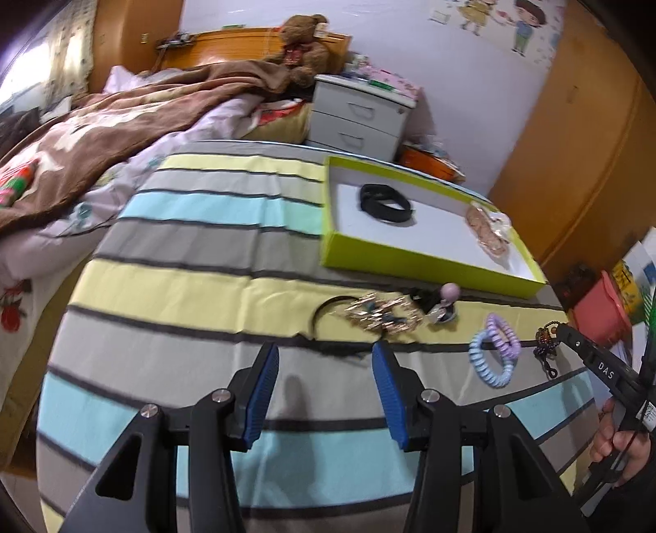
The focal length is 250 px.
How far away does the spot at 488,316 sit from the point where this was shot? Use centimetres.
19.4
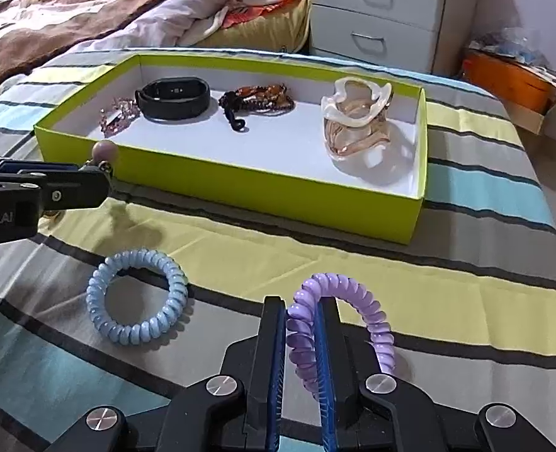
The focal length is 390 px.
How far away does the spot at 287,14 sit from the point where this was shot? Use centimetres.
98.7
